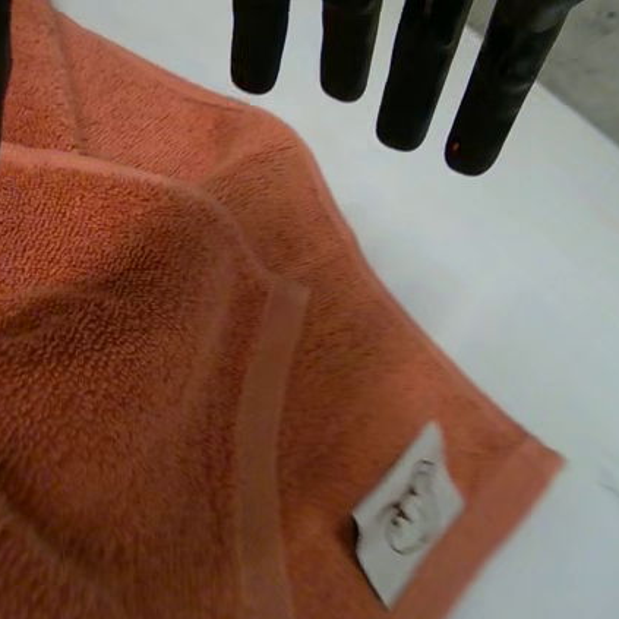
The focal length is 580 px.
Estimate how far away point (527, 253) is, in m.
0.328
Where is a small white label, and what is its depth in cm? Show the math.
Position in the image: (410, 511)
Opposite edges: (374, 488), (441, 536)
Size in the image = sqrt((441 - 374)^2 + (536 - 488)^2) = 82 px
True size: about 2.8 cm
Depth = focal length * true size / size in the image = 580 * 2.8 / 82 = 19.8 cm
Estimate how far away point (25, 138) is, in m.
0.224
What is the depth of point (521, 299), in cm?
29.6
